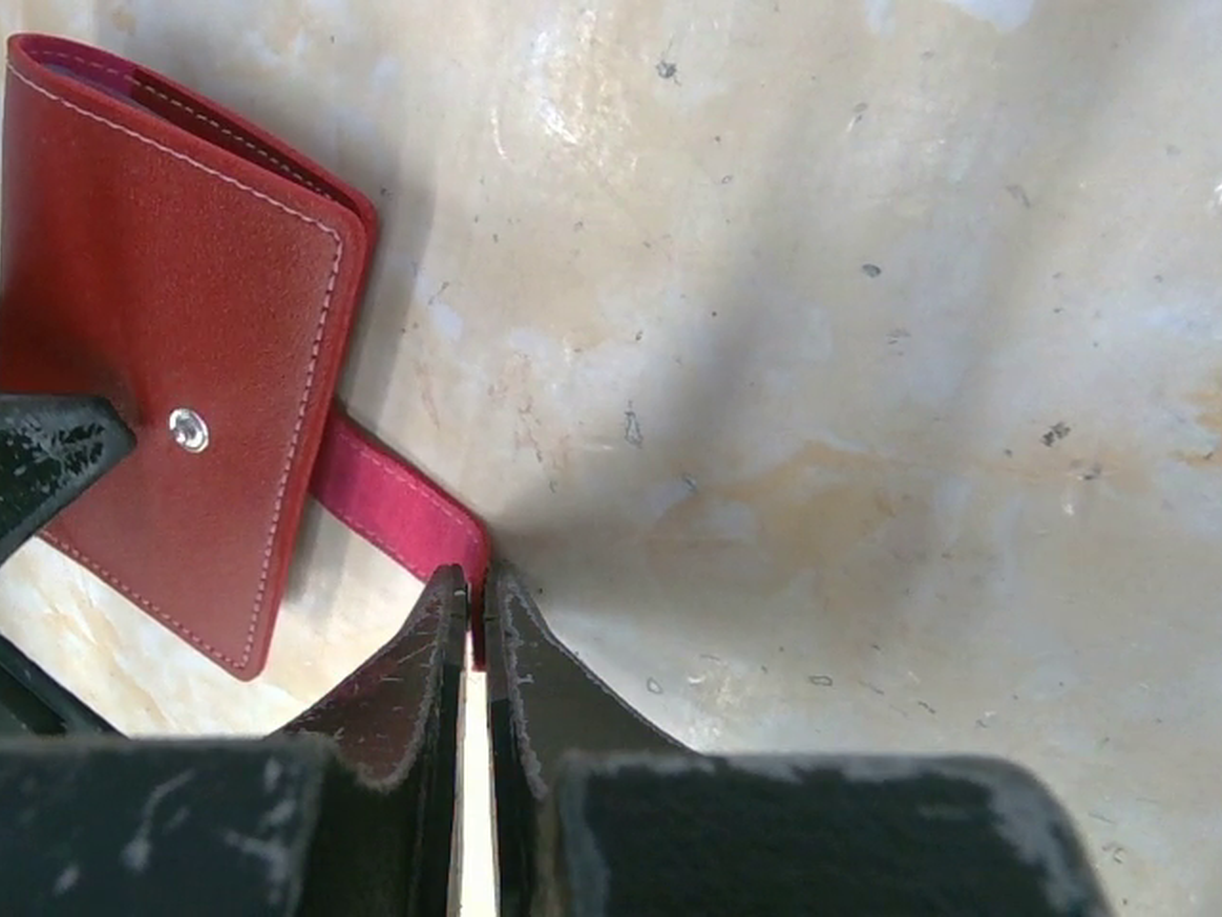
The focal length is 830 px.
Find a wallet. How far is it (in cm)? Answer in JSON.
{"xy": [184, 237], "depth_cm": 13.3}
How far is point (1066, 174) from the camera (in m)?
0.087
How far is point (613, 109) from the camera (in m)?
0.110
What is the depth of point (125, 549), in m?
0.176
